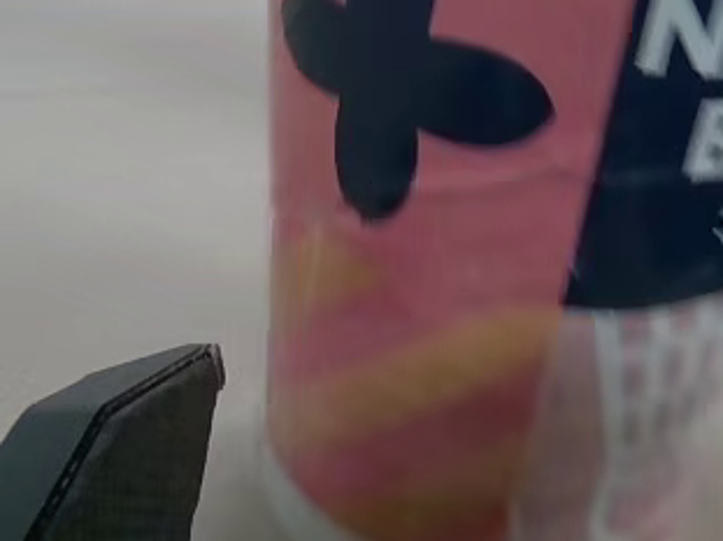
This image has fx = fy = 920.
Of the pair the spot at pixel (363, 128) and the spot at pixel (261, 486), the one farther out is the spot at pixel (261, 486).
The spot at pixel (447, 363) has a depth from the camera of 9.4 centimetres.
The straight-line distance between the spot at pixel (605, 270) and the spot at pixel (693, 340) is 1.6 centimetres.
